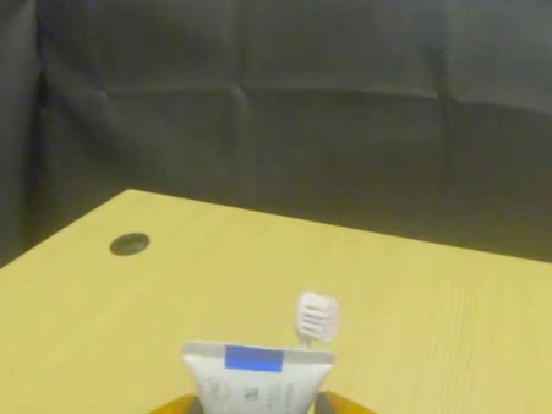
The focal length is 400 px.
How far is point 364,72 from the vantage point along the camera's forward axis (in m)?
0.494

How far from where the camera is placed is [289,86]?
0.547 m

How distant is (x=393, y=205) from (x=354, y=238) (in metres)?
0.104

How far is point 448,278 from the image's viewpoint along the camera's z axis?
15.39 inches

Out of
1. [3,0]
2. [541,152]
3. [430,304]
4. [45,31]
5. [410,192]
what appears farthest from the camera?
[45,31]

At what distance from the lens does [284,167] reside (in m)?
0.597

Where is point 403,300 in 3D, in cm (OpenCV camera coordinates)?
(12.6, 10.3, 36.2)

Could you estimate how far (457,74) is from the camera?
0.438 metres

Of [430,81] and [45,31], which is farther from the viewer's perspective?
[45,31]

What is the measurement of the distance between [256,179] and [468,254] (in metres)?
0.345

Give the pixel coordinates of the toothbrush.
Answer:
(317, 316)

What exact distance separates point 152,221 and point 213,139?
0.190 m

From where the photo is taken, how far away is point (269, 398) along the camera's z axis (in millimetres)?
110

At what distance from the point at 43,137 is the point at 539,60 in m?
0.965

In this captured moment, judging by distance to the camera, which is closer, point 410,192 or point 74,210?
point 410,192

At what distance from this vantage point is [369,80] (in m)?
0.495

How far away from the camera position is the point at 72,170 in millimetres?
825

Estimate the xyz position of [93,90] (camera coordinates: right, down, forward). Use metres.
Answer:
(-0.366, -0.274, 0.707)
